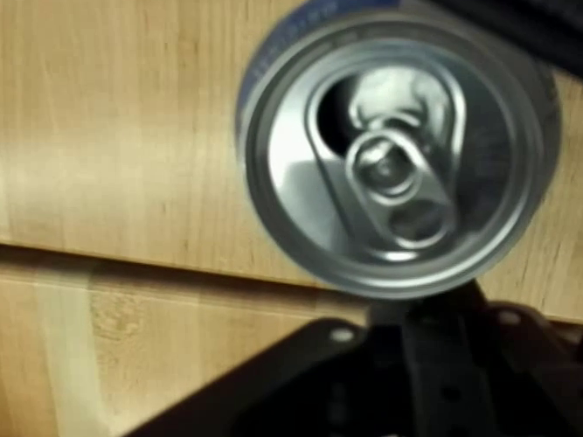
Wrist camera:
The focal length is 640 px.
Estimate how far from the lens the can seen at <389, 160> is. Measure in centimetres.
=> 11.2cm.
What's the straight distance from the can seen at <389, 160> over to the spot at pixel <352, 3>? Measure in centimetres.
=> 2.7cm.
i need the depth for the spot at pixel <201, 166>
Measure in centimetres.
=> 25.9cm.
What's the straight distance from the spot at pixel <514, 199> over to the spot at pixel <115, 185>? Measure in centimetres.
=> 19.6cm.
